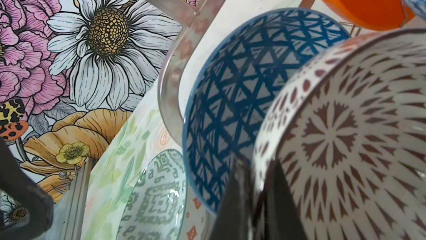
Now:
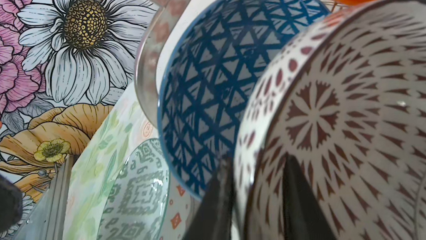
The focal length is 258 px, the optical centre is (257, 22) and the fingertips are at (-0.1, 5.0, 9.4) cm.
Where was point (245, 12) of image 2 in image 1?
[266, 33]
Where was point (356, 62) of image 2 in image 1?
[375, 86]
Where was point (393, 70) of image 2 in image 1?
[414, 98]
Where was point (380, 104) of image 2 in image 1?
[399, 130]
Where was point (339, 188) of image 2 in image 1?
[353, 211]
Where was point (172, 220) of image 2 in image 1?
[189, 233]
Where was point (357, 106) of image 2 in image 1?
[375, 131]
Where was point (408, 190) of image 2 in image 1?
[425, 223]
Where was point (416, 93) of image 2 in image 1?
out of view
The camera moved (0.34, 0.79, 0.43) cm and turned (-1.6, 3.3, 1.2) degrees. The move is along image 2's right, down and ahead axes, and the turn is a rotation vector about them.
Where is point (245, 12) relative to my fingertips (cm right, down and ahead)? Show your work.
Match in image 1: (266, 33)
Lens distortion: small, but non-square pixels can throw off triangulation
Depth by eye ≈ 13.3 cm
Right of the camera = (x - centre x) · depth / focal length = (245 - 257) · 13.3 / 258 = -0.6 cm
Down from the camera = (y - centre y) · depth / focal length = (12 - 22) · 13.3 / 258 = -0.5 cm
Offset = (right, down, depth) - fingertips = (-0.6, -0.5, 13.3) - (-0.1, 5.0, 9.4) = (-0.5, -5.5, 3.9) cm
Between the fingers? no
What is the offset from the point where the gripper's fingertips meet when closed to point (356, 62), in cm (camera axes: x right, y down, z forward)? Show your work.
Match in image 1: (375, 86)
Lens distortion: small, but non-square pixels can throw off triangulation
Depth by eye ≈ 12.2 cm
Right of the camera = (x - centre x) · depth / focal length = (356 - 257) · 12.2 / 258 = 4.7 cm
Down from the camera = (y - centre y) · depth / focal length = (62 - 22) · 12.2 / 258 = 1.9 cm
Offset = (right, down, depth) - fingertips = (4.7, 1.9, 12.2) - (-0.1, 5.0, 9.4) = (4.8, -3.1, 2.8) cm
Between the fingers? no
